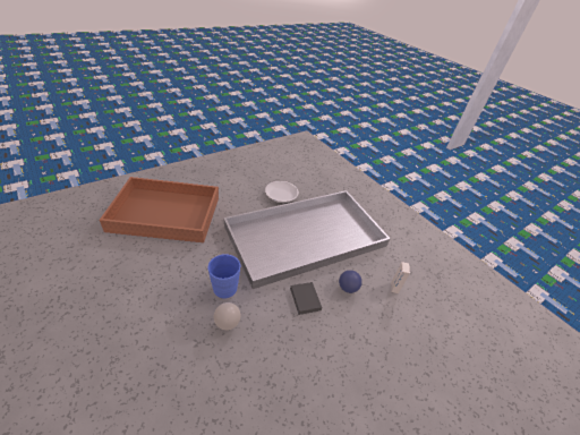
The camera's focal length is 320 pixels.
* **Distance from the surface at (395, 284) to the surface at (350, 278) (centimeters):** 9
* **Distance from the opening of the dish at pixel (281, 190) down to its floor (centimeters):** 1
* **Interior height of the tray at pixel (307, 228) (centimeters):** 2
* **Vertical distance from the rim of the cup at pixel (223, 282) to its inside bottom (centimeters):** 5
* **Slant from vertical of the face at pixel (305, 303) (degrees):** 90
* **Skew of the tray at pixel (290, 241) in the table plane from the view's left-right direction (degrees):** 25
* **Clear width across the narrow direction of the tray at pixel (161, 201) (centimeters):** 13
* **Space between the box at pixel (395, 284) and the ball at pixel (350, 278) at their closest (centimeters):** 6
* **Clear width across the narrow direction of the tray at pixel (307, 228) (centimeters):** 16
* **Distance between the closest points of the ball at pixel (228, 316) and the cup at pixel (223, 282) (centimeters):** 2
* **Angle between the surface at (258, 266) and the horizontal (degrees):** 0
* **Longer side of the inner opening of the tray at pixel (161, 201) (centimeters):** 18
